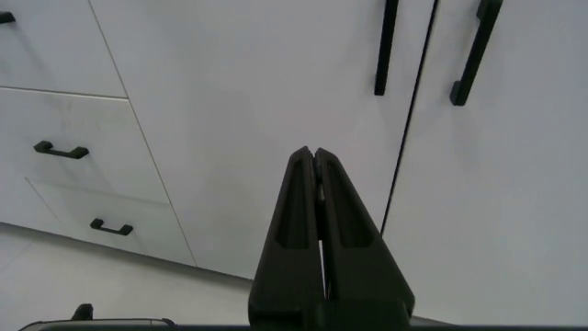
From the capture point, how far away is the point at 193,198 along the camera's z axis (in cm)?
55.2

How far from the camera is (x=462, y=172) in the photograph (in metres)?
0.386

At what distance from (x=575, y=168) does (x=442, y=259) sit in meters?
0.227

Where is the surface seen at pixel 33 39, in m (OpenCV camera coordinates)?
(-0.361, -0.181, 0.421)

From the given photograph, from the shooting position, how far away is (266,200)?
1.663ft

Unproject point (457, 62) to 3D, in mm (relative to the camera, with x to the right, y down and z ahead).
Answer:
(175, -110, 308)

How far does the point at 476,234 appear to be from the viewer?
44.4cm

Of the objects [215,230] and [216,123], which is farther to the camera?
[215,230]

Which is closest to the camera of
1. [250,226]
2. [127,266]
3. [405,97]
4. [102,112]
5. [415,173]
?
[405,97]

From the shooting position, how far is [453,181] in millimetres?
397

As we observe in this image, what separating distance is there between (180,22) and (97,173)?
38.2 centimetres

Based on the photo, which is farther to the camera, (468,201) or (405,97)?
(468,201)

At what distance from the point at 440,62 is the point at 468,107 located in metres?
0.063

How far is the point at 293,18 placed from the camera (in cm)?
31.7

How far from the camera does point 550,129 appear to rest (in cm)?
32.7

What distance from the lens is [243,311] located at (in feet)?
2.318

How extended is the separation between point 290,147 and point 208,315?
0.512m

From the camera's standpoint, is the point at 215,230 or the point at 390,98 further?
the point at 215,230

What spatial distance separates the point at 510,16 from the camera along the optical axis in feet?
0.898

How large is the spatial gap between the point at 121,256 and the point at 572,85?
983mm

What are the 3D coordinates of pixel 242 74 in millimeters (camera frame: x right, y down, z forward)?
(-59, -116, 371)

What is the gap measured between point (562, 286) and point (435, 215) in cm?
24.2

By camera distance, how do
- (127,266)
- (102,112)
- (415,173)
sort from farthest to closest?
(127,266) > (102,112) > (415,173)
